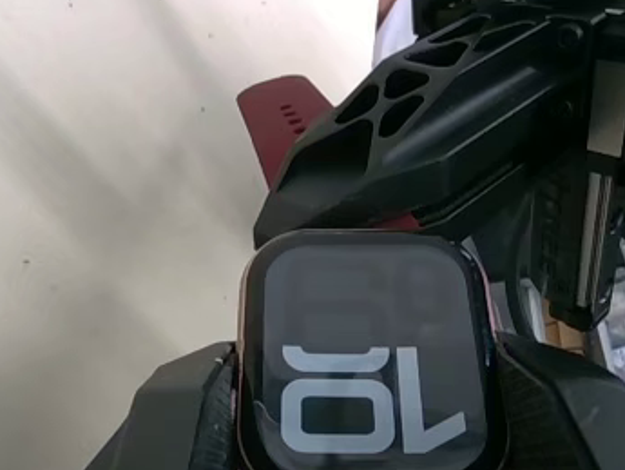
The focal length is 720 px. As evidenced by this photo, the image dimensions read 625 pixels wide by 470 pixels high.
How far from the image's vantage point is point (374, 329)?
0.09 metres

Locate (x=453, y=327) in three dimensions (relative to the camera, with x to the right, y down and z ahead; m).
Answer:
(0.019, 0.012, 0.093)

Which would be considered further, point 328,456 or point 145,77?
point 145,77

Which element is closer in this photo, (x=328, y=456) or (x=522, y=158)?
(x=328, y=456)

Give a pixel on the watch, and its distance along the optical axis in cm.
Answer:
[370, 372], 8.9 cm

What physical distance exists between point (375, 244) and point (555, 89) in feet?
0.16

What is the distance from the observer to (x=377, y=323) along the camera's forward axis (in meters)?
0.09

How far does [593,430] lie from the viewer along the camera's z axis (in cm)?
6.8

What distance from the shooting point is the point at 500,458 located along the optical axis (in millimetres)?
82

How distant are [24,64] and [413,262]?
13.3 centimetres

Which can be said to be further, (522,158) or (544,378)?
(522,158)

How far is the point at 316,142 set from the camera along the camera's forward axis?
119 mm

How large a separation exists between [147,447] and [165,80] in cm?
19.0

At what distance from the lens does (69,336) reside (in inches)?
6.66

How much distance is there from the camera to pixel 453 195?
4.63 inches

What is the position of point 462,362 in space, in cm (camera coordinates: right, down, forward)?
(1.9, 1.6, 9.0)

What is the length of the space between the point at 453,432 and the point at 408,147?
0.144 feet

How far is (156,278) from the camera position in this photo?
20.3 cm
